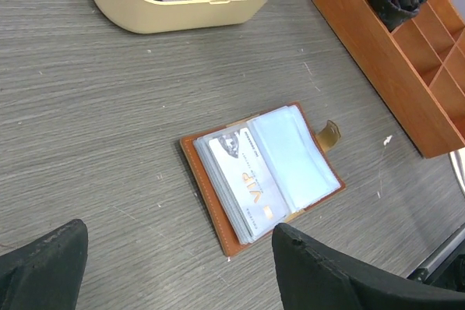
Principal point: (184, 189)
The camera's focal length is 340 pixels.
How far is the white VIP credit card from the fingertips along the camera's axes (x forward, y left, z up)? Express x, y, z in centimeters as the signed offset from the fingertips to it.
(13.5, -5.0, 4.1)
